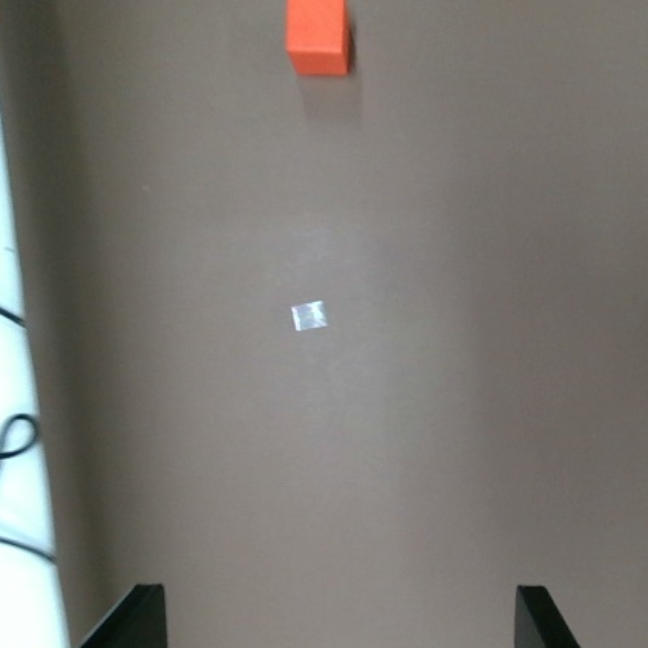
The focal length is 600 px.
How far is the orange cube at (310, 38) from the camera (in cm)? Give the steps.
Actual span ≈ 5.7 cm
Opposite edges: (285, 38), (351, 38)
Apparent span = 351 − 285 = 66 px
Depth = focal length × actual span ÷ apparent span = 600 × 5.7 ÷ 66 = 51.8 cm
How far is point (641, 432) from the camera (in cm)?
56.7
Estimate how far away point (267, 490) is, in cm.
58.2
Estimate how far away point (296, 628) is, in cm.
59.2
